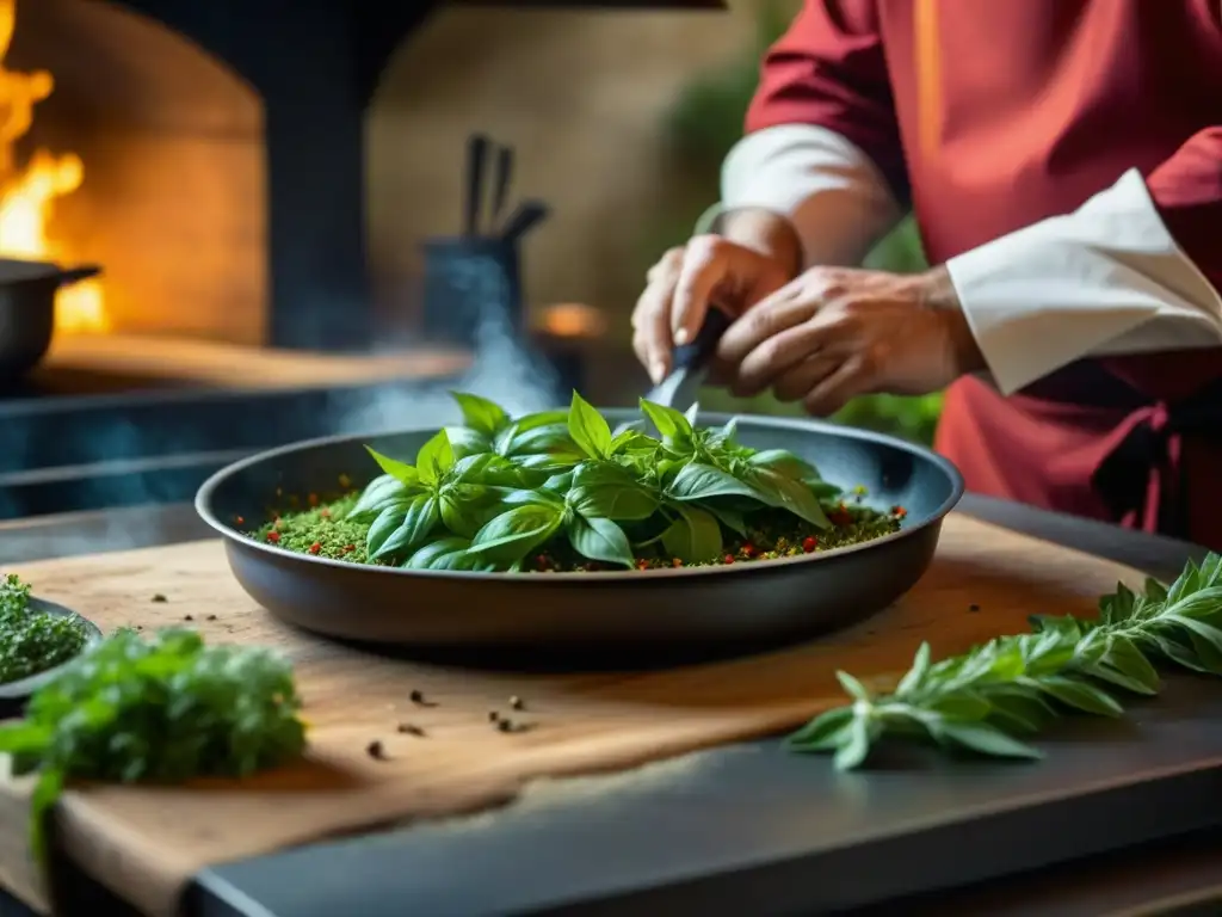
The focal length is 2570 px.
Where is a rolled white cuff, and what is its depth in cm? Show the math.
Position in the image: (813, 190)
Opposite edges: (733, 148), (888, 231)
Apparent size = √((888 - 733)² + (231 - 148)²) = 176 px
Real size ≈ 10.4 cm
Depth = focal length · real size / apparent size = 2570 · 10.4 / 176 = 151.9 cm
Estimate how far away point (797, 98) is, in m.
1.545
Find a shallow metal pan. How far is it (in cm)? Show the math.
Position in the image: (587, 594)
Opposite edges: (233, 568), (934, 545)
Apparent size = √((934 - 233)² + (568 - 545)²) = 701 px
Real size ≈ 27.9 cm
Depth = focal length · real size / apparent size = 2570 · 27.9 / 701 = 102.3 cm
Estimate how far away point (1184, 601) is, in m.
1.050
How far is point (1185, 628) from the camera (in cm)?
105.0
